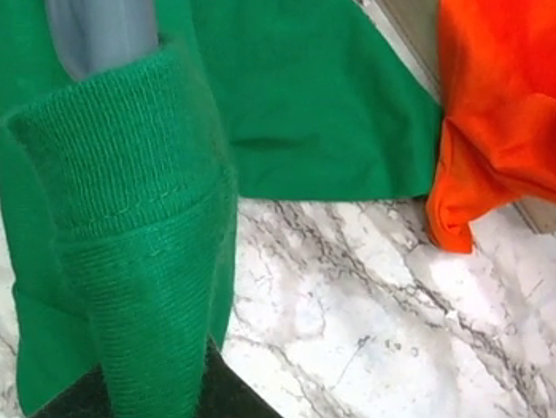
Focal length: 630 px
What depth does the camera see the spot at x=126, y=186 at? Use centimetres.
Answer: 7.7 centimetres, roughly.
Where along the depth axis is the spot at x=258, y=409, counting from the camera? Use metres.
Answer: It's roughly 0.085 metres from the lens.
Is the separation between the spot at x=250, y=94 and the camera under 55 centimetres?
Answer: Yes
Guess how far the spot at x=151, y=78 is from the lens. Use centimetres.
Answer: The camera is 7.6 centimetres from the spot at x=151, y=78.
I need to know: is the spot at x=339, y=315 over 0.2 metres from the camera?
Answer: Yes
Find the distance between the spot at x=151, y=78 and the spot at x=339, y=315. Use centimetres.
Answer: About 35.0 centimetres, straight-line.
